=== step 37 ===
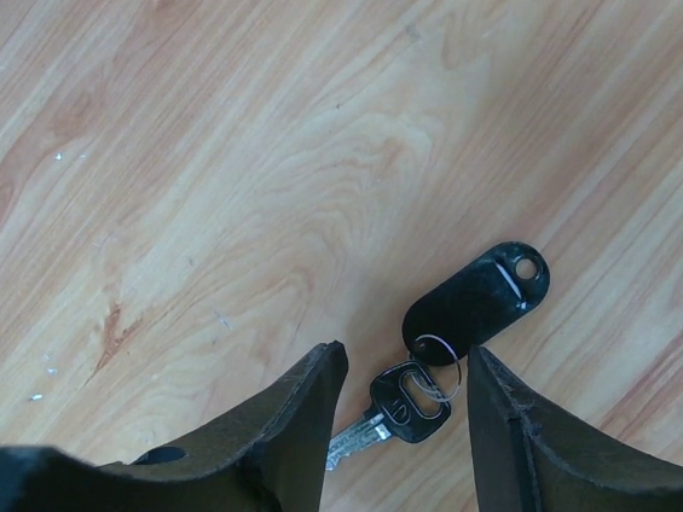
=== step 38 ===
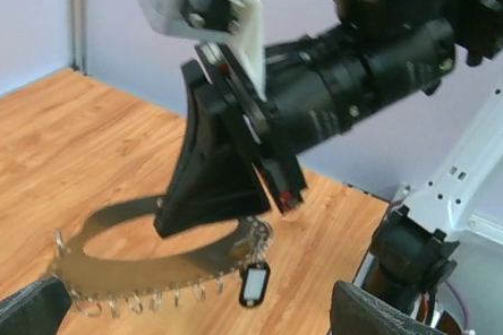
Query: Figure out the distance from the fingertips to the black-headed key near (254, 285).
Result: 23.7 cm
